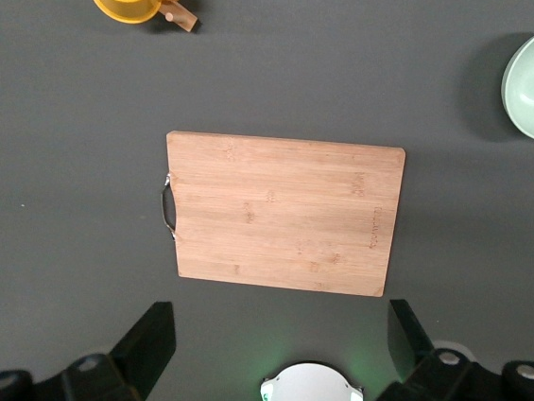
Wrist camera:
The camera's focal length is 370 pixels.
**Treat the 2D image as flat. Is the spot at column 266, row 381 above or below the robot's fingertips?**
below

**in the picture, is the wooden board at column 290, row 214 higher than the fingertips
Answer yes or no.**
yes

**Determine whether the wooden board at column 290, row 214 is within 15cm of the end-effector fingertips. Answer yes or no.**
no

